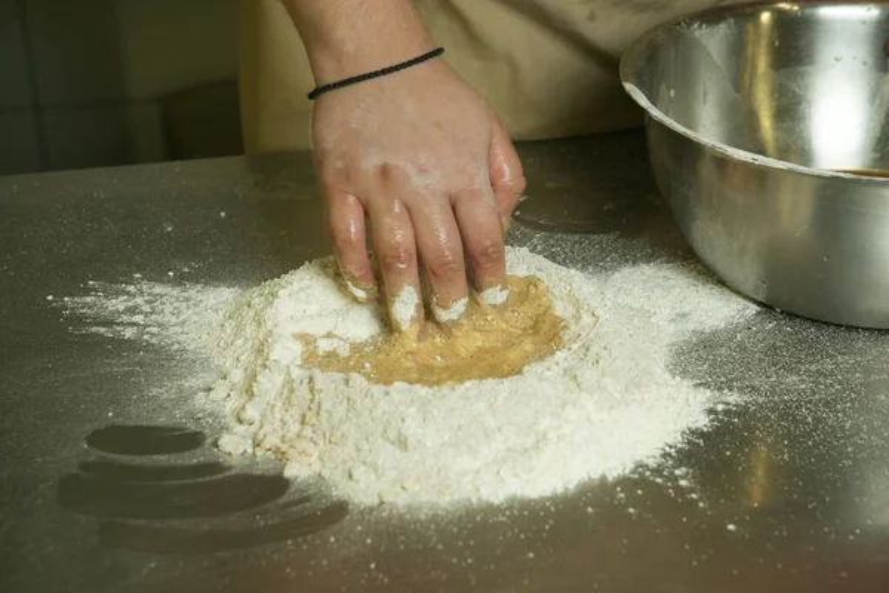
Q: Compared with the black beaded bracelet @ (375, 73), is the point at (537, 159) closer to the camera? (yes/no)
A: No
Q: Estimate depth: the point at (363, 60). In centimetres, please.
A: 85.4 centimetres
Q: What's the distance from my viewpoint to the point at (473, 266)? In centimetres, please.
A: 87.0 centimetres
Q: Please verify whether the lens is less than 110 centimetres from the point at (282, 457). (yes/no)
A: Yes
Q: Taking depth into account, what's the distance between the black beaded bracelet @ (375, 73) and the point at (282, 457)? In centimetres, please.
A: 19.6 centimetres
